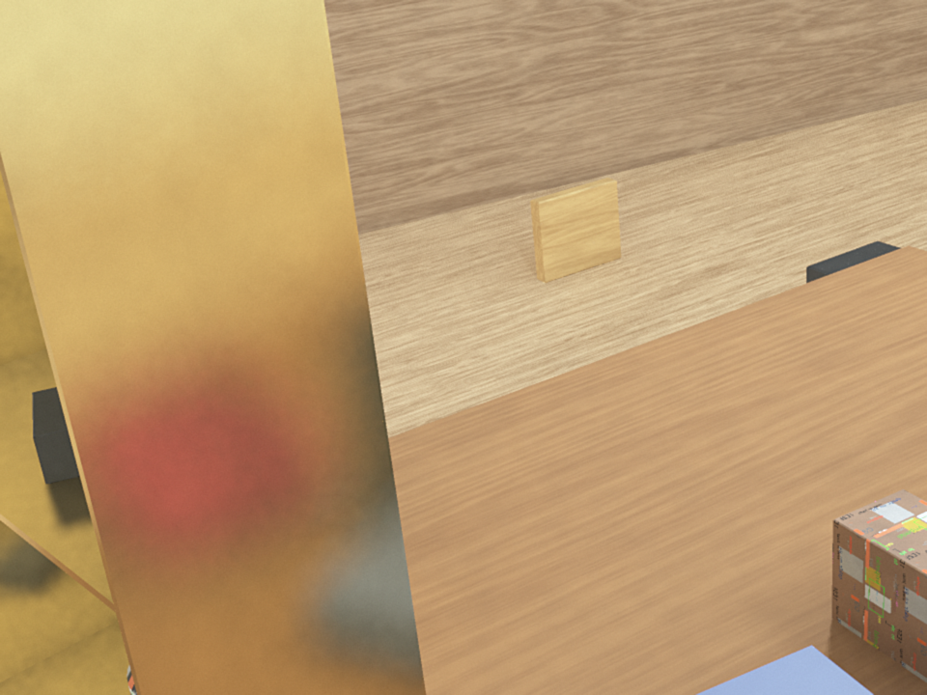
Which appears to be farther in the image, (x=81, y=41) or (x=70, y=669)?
(x=70, y=669)

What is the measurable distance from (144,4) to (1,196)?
362mm

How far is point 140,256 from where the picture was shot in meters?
0.56

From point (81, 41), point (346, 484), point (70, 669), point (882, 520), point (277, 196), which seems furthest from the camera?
point (70, 669)

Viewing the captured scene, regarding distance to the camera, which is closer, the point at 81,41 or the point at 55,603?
the point at 81,41

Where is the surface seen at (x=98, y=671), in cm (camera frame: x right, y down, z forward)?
(-26.3, 23.3, 93.1)

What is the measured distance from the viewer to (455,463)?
45.85 inches

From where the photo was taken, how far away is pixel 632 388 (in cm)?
126.4

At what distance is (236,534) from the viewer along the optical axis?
24.69 inches

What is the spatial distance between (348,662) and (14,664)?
35.8 centimetres

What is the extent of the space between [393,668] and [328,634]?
5.8cm

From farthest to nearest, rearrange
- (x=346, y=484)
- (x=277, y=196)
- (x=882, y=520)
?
(x=882, y=520)
(x=346, y=484)
(x=277, y=196)

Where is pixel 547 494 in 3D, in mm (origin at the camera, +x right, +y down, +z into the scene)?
(72, 125, 1098)

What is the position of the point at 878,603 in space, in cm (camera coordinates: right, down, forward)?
(27.4, 16.9, 85.4)

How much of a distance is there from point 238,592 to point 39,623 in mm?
372

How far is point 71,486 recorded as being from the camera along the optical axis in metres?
0.70

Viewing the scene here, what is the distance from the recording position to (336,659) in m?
0.69

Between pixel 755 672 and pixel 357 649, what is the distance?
0.26m

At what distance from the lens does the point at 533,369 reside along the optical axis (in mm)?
3110

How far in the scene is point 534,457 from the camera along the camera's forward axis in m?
1.16

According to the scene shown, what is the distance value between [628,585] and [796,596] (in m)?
0.12

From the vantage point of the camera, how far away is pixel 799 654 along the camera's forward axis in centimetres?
80.7
